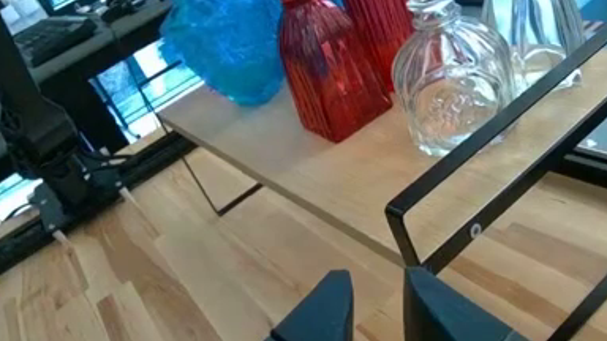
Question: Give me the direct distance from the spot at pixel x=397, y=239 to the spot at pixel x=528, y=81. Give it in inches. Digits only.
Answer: 5.2

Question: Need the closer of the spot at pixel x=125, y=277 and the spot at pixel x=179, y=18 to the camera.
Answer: spot at pixel x=179, y=18

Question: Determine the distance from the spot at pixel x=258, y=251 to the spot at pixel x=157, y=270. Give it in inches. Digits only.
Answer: 5.1

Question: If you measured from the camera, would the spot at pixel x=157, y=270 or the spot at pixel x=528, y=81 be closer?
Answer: spot at pixel x=528, y=81

